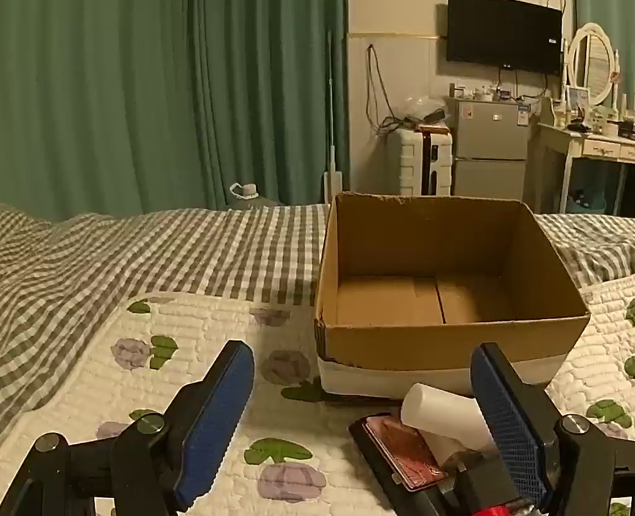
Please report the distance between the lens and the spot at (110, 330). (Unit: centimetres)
37.6
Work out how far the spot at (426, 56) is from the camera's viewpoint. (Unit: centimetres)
190.2
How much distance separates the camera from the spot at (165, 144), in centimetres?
179.3
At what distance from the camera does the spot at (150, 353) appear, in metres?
0.359
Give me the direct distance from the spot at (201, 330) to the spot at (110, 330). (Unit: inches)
4.2
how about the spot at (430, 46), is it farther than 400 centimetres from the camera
No.
